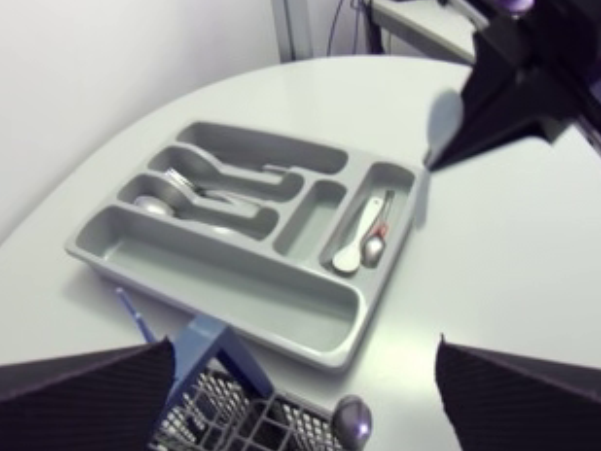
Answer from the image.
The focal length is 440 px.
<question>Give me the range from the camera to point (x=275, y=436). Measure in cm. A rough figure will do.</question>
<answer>24 centimetres.</answer>
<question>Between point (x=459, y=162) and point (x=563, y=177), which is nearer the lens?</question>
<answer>Point (x=459, y=162).</answer>
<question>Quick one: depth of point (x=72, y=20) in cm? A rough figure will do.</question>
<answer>63 centimetres.</answer>
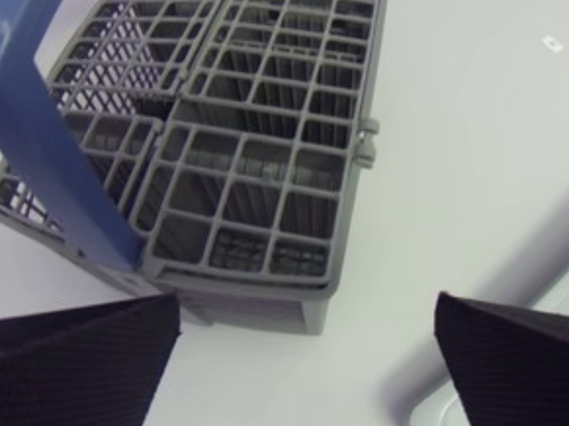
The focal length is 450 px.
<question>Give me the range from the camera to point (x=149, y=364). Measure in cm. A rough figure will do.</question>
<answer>10 centimetres.</answer>
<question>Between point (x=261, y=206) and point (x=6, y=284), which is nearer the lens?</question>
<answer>Point (x=261, y=206).</answer>
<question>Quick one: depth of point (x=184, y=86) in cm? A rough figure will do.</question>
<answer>17 centimetres.</answer>
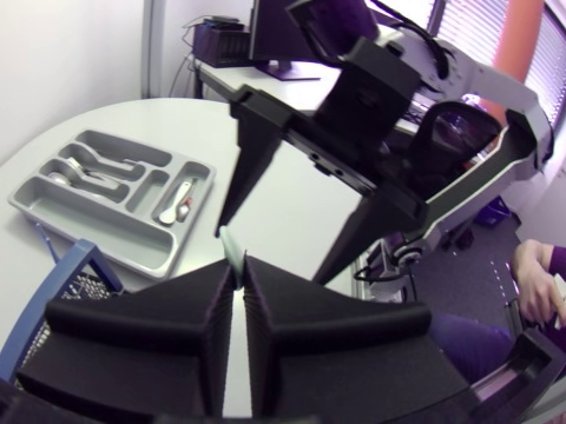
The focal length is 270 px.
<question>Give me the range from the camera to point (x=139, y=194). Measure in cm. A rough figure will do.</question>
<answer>44 centimetres.</answer>
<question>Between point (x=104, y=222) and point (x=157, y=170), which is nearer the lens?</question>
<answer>Point (x=104, y=222).</answer>
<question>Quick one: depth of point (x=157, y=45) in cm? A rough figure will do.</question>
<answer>68 centimetres.</answer>
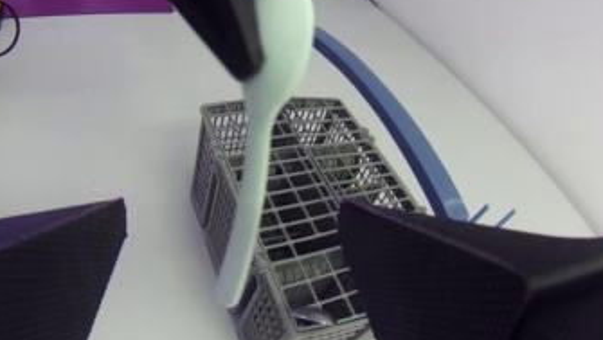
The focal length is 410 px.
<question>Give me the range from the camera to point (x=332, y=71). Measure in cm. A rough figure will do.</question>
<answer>70 centimetres.</answer>
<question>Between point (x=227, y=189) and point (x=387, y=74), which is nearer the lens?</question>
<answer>Point (x=227, y=189).</answer>
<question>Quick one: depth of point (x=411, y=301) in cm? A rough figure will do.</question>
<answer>8 centimetres.</answer>
